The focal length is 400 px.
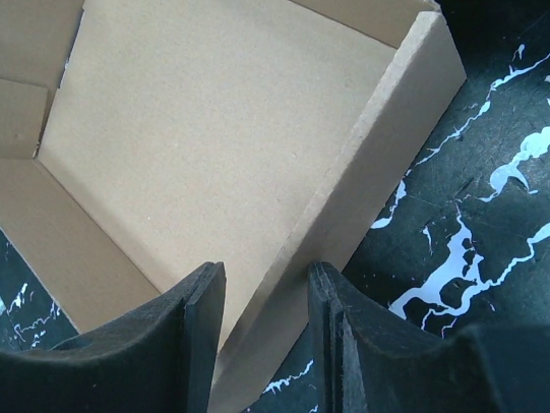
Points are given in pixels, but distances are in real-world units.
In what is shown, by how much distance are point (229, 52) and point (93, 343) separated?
18.2 cm

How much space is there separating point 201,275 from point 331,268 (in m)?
0.043

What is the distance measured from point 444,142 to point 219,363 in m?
0.123

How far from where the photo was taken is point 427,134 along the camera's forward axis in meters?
0.159

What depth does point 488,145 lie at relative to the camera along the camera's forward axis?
0.152 m

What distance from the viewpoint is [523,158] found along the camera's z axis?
0.146m

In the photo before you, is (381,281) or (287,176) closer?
(381,281)

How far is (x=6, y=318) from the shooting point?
0.354 metres

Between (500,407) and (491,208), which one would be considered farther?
(491,208)

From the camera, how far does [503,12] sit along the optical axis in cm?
15.0

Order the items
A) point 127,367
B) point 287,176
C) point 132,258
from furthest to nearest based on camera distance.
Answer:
point 132,258, point 287,176, point 127,367

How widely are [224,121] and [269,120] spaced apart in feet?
0.097

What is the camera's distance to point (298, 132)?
0.194 meters

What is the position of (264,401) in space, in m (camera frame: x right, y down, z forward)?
(-0.005, 0.102, 0.205)

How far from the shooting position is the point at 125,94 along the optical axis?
264mm

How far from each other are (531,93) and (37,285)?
0.354 meters

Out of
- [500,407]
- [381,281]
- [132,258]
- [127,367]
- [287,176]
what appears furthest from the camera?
[132,258]

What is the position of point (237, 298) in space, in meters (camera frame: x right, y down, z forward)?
(-0.020, 0.049, 0.211)

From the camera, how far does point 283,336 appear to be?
0.169 m

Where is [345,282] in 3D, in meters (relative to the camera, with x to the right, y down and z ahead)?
(0.020, 0.022, 0.115)

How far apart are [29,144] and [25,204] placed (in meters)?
0.069

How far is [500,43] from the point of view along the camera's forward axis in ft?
0.494

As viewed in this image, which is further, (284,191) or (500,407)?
(284,191)
